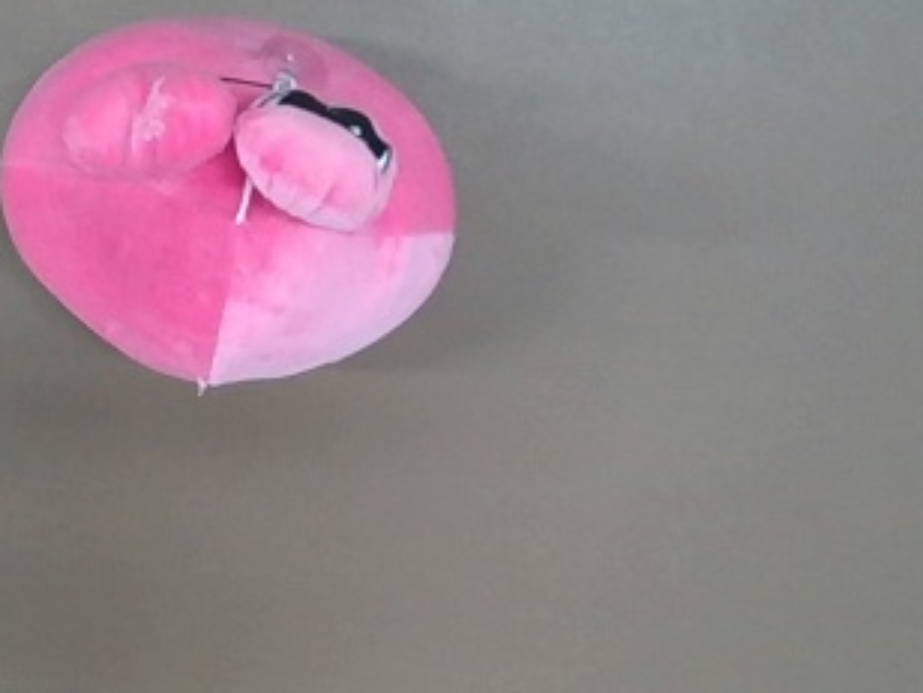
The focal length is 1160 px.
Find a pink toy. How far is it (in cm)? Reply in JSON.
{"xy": [223, 190], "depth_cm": 40.6}
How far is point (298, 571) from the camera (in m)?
0.600
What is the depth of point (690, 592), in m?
0.594
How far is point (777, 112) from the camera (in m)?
0.544
